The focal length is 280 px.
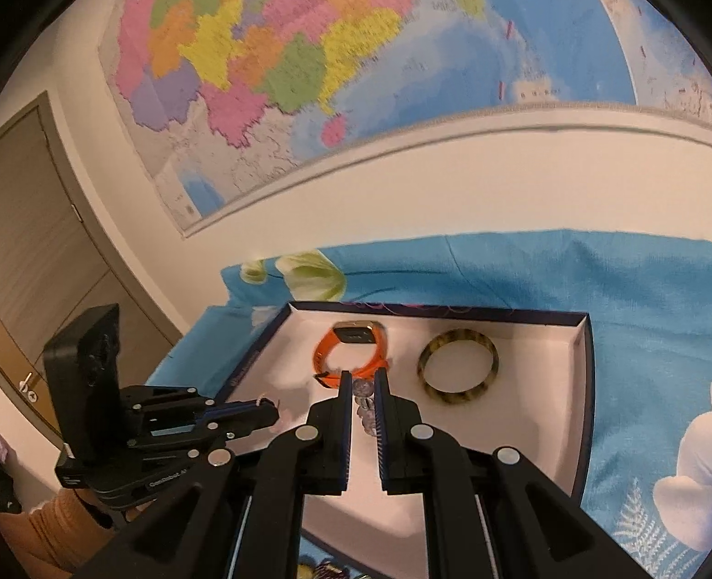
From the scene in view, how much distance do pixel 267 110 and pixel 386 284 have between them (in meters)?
0.243

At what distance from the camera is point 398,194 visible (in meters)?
0.266

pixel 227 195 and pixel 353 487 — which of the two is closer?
pixel 353 487

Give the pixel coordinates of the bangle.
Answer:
(458, 371)

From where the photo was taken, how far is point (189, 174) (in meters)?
0.404

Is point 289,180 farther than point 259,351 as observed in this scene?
Yes

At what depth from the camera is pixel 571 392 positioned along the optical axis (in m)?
0.134

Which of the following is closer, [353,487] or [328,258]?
[353,487]

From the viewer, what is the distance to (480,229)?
244 millimetres

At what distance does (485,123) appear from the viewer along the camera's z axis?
0.586 ft

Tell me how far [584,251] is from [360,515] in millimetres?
261

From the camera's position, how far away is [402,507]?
129mm

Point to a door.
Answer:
[34,268]

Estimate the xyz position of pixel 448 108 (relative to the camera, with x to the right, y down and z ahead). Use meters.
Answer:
(0.073, -0.148, 0.185)

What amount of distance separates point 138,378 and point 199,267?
2.741 ft

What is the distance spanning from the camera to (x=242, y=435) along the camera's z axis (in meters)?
0.159

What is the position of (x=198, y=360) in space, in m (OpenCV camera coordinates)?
(-0.239, 0.104, 0.368)

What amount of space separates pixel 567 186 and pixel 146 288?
1.457 meters

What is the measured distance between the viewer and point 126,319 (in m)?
0.962
